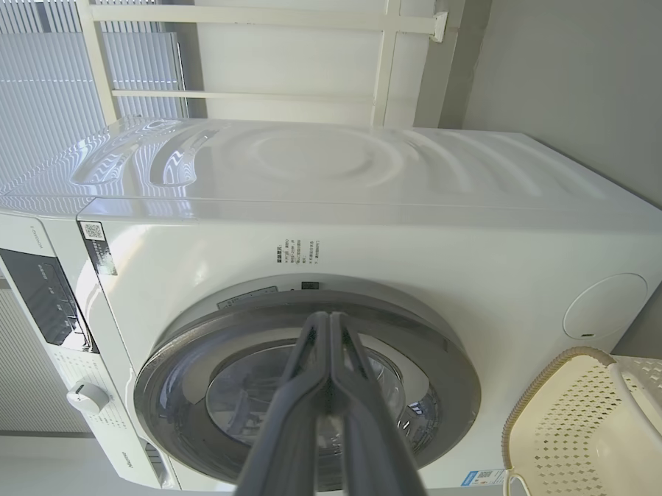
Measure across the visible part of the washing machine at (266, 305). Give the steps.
Real span ≈ 72.9 cm
Edge pixels: (21, 303), (639, 310)
Span in the image = √((639 − 21)² + (310 − 303)²) = 618 px
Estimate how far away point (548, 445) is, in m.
0.516
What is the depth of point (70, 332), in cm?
43.2
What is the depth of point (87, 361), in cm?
46.1
